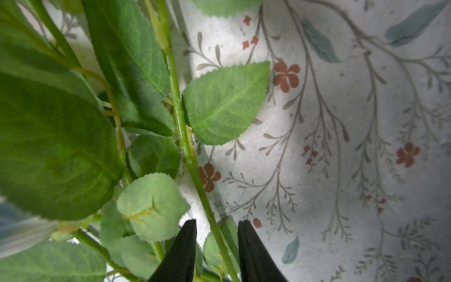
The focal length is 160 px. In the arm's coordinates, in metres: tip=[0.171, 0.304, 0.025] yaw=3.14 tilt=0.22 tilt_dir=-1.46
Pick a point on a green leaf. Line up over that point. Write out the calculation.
Green leaf: pixel (224, 97)
Where the gripper would land: (226, 208)
Gap right in the image ~ -0.002 m
Gap up in the image ~ 0.071 m
Image right, in the arm's axes = (cos(yaw), sin(yaw)) = (cos(3.14), sin(3.14)) = (-1.000, 0.002)
Image up, in the arm's axes = (-sin(yaw), cos(yaw)) = (-0.002, -1.000)
Move = gap right * image right + gap up * image up = -0.002 * (-1.000, 0.002) + 0.071 * (-0.002, -1.000) = (0.002, -0.071) m
Target = tip + move = (0.171, 0.304) + (0.002, -0.071) = (0.173, 0.233) m
Distance to move = sqrt(0.002**2 + (-0.071)**2) = 0.071 m
Already lined up (within 0.02 m)? 0.071 >= 0.02, so no
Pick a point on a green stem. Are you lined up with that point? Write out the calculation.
Green stem: pixel (190, 157)
Where the gripper would land: (226, 208)
Gap right in the image ~ -0.022 m
Gap up in the image ~ 0.040 m
Image right, in the arm's axes = (cos(yaw), sin(yaw)) = (cos(3.14), sin(3.14)) = (-1.000, 0.002)
Image up, in the arm's axes = (-sin(yaw), cos(yaw)) = (-0.002, -1.000)
Move = gap right * image right + gap up * image up = -0.022 * (-1.000, 0.002) + 0.040 * (-0.002, -1.000) = (0.022, -0.040) m
Target = tip + move = (0.171, 0.304) + (0.022, -0.040) = (0.193, 0.264) m
Distance to move = sqrt(0.022**2 + (-0.040)**2) = 0.046 m
Lined up (within 0.02 m)? 0.046 >= 0.02, so no
